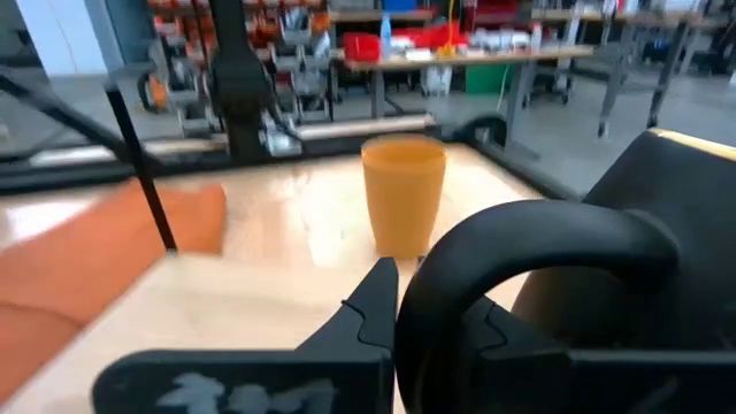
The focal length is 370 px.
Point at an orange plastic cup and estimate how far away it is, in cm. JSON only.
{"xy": [409, 151], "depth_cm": 36.1}
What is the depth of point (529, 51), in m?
2.500
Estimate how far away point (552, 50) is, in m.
2.561
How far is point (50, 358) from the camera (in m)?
0.260
